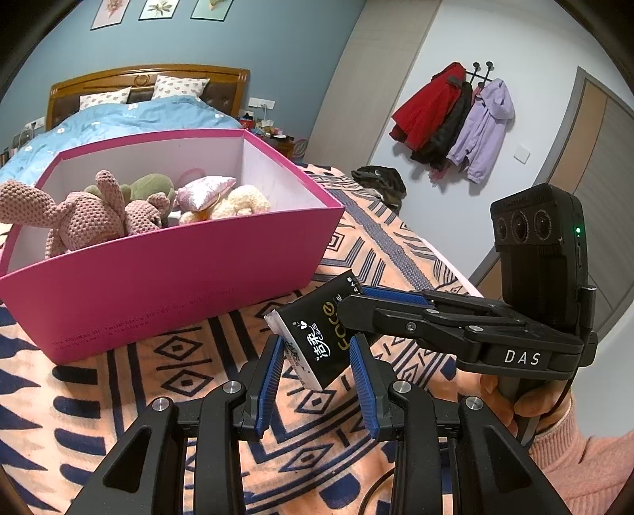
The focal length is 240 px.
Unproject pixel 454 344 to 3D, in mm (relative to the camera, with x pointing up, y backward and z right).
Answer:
(-29, -95, 61)

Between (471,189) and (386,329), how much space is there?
4.994 ft

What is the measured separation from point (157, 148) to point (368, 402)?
369mm

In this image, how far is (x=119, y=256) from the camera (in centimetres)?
10.6

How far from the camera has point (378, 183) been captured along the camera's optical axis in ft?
4.958

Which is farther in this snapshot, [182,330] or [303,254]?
[303,254]

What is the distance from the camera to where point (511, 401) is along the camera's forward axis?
4.66 inches

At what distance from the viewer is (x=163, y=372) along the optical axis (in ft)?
0.517

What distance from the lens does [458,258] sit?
4.532 ft

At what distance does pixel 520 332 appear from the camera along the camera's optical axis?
0.294ft

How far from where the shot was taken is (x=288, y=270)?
23.3cm

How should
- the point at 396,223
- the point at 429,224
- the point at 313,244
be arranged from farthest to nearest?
the point at 429,224 → the point at 396,223 → the point at 313,244

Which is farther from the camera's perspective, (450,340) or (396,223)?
(396,223)

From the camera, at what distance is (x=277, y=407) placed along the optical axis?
0.176m

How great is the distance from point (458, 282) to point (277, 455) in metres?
0.424

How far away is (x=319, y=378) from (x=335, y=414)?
9.6 centimetres

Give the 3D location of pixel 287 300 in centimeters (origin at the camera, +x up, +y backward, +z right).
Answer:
(-2.2, -25.9, -3.3)

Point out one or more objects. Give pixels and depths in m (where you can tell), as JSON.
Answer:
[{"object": "black tissue pack", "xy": [313, 329], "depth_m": 0.123}, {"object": "pink box", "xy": [167, 285], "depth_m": 0.148}, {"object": "green plush", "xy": [151, 186], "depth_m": 0.215}, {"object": "pink knitted rabbit", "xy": [91, 218]}, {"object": "blue duvet", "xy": [119, 123]}, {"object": "small pillow", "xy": [206, 190], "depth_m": 0.260}]
